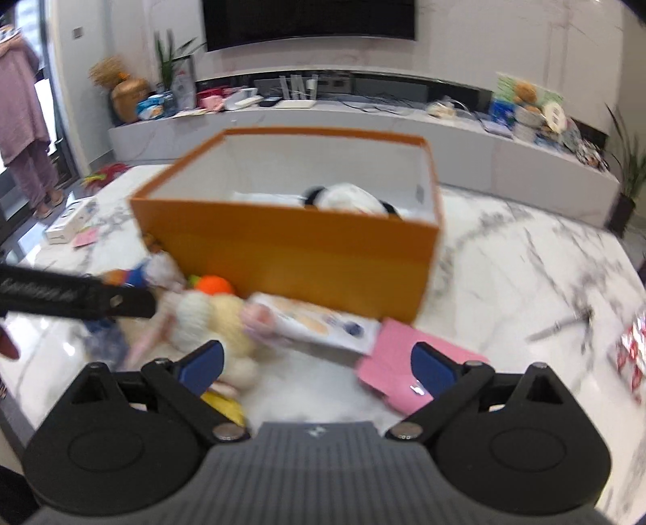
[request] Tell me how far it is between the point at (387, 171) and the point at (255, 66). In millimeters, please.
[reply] Taking depth into account, the point at (387, 171) and the point at (255, 66) are 1569 mm apart.
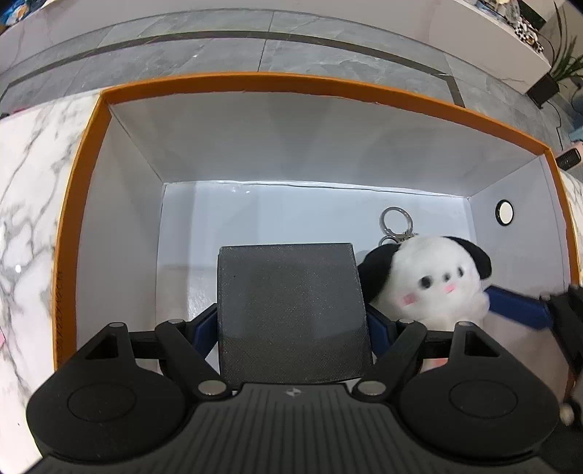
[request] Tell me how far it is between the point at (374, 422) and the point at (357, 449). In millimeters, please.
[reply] Taking depth into account, the point at (374, 422) and the point at (357, 449) are 9 mm apart.
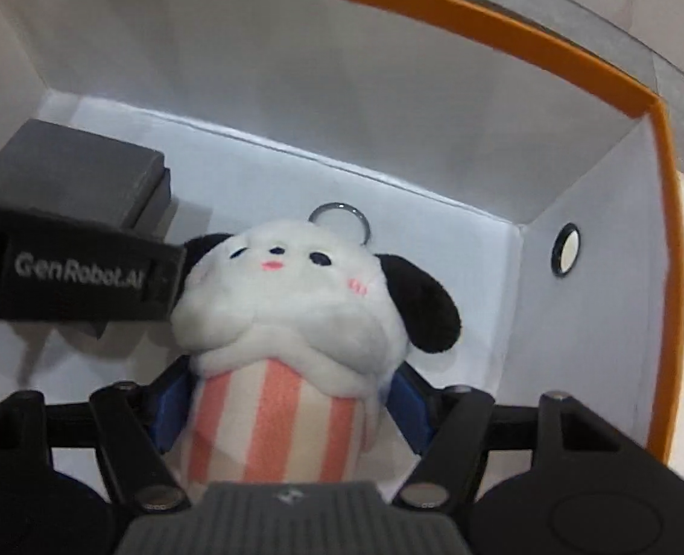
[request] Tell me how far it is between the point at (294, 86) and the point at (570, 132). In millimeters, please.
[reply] Taking depth into account, the point at (294, 86) and the point at (570, 132) are 111 mm apart.
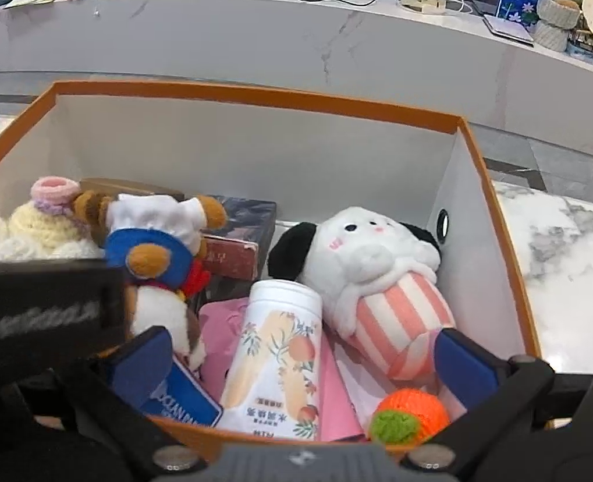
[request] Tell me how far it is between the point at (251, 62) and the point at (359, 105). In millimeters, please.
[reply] Taking depth into account, the point at (251, 62) and the point at (359, 105) are 1166 mm apart.
